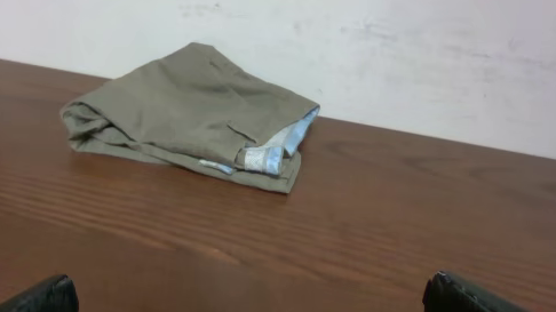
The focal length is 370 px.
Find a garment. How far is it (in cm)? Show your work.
Pixel: (187, 113)
Edge pixels: (97, 88), (304, 131)
Size in pixels = sqrt((304 - 97)^2 + (131 - 88)^2) = 211 px
Real size ≈ 26.2 cm
Depth = focal length * real size / size in pixels = 370 * 26.2 / 211 = 45.9 cm
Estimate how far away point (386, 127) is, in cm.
60.8
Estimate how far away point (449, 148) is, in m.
0.576
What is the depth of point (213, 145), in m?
0.420
